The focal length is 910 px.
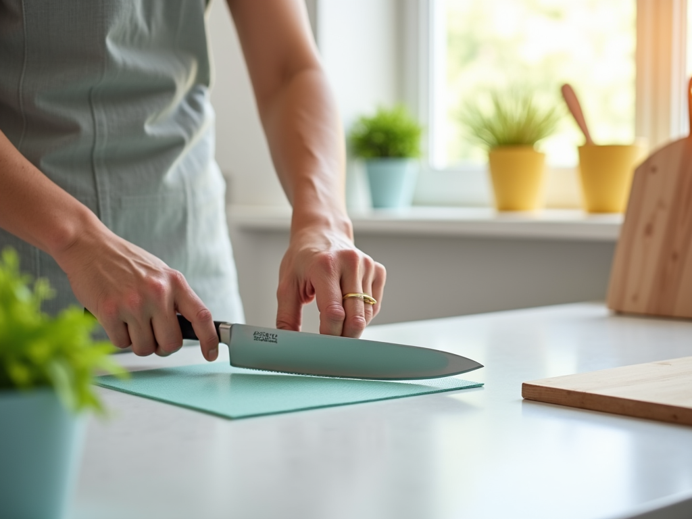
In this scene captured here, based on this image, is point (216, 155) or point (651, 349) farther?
point (216, 155)

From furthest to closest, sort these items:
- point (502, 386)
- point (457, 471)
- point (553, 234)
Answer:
point (553, 234)
point (502, 386)
point (457, 471)

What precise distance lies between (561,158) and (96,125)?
1213 millimetres

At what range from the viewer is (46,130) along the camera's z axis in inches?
44.7

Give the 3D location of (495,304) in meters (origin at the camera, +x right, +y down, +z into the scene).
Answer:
(0.31, 0.09, 1.87)

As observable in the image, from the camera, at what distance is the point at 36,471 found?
1.27ft

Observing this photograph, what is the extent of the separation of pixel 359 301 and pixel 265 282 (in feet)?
4.52

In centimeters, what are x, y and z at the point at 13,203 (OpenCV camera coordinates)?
(-34, -6, 93)

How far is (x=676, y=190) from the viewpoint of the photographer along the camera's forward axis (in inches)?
54.1

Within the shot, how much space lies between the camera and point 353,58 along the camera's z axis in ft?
7.26

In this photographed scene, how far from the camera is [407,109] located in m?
2.29

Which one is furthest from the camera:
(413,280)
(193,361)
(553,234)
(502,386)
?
(413,280)

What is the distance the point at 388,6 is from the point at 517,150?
0.65m

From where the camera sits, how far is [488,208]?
212 cm

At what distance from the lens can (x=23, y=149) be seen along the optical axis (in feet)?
3.66

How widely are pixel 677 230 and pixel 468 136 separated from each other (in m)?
0.89

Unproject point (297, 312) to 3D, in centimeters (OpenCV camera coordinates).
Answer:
(-5, 6, 97)

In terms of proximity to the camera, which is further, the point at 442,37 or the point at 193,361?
the point at 442,37

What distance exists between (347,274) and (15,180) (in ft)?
1.15

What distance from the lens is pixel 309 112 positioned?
1.23 metres

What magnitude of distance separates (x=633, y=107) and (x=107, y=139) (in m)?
1.17

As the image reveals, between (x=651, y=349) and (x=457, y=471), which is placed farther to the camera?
(x=651, y=349)

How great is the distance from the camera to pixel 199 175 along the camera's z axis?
1.30m
